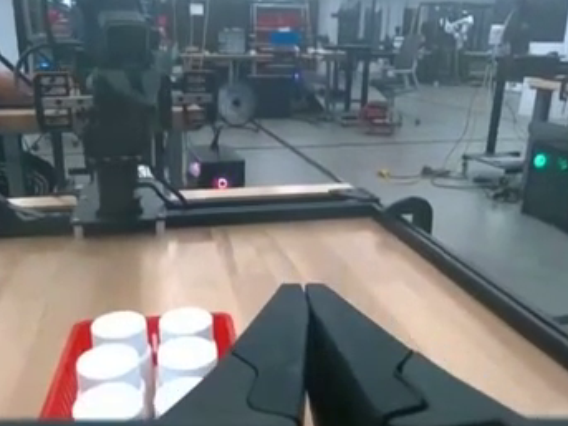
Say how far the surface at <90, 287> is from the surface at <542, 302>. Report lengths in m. 2.365 m
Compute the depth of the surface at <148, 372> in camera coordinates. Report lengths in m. 0.329 m
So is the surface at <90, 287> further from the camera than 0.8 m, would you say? No
